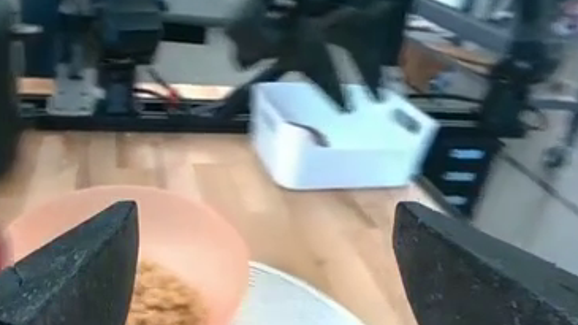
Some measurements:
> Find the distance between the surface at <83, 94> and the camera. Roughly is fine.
Roughly 67 cm.
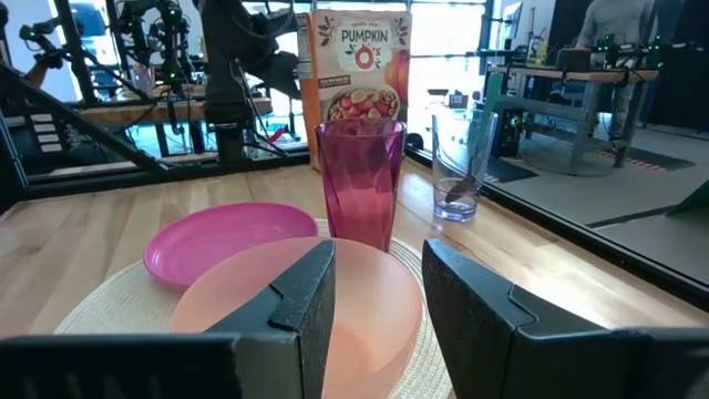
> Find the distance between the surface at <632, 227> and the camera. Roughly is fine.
Roughly 218 cm.
